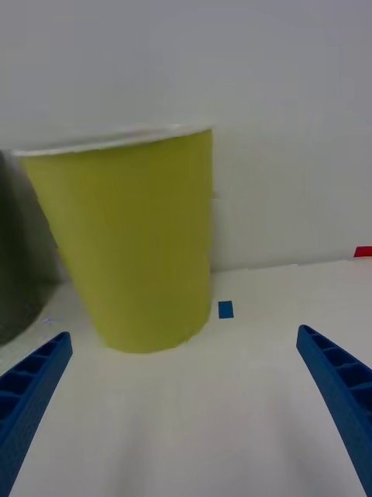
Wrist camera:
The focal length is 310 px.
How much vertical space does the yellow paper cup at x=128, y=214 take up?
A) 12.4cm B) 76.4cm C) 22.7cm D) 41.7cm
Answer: C) 22.7cm
